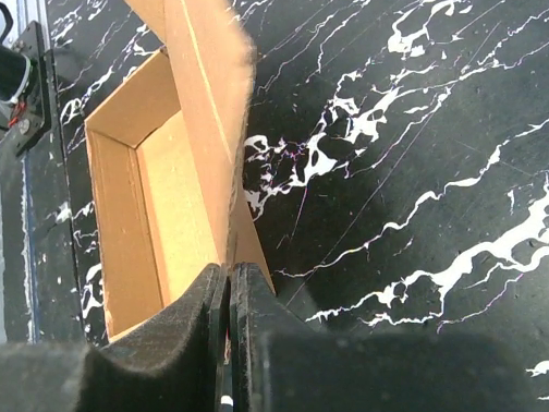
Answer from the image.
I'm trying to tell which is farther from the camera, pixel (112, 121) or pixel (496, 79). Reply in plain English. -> The farther one is pixel (112, 121).
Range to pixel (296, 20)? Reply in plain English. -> Maybe 30.4 cm.
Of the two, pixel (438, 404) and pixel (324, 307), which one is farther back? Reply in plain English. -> Probably pixel (324, 307).
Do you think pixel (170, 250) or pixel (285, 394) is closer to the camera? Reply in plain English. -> Pixel (285, 394) is closer.
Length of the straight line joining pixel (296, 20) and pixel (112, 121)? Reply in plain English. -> Roughly 15.5 cm in a straight line.
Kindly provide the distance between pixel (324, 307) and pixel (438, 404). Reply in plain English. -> roughly 20.3 cm
